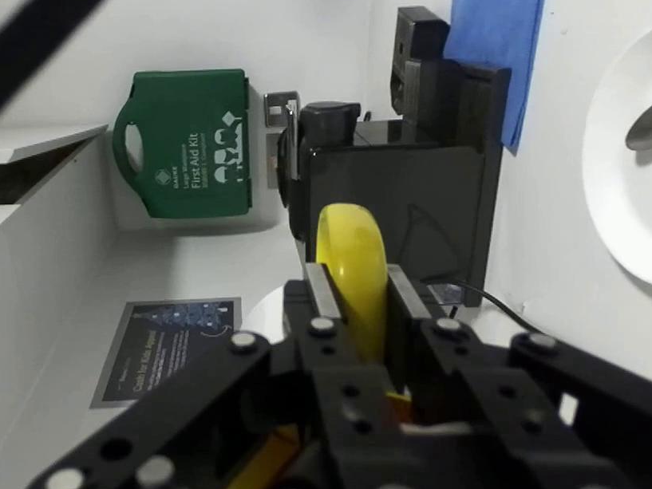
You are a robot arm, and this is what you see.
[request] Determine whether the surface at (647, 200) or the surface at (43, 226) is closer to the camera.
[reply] surface at (647, 200)
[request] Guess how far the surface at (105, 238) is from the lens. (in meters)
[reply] 1.255
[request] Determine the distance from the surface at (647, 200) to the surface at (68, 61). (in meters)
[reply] 1.176
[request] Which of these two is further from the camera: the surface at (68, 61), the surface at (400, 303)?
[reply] surface at (68, 61)
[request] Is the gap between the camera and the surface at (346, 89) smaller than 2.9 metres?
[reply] Yes
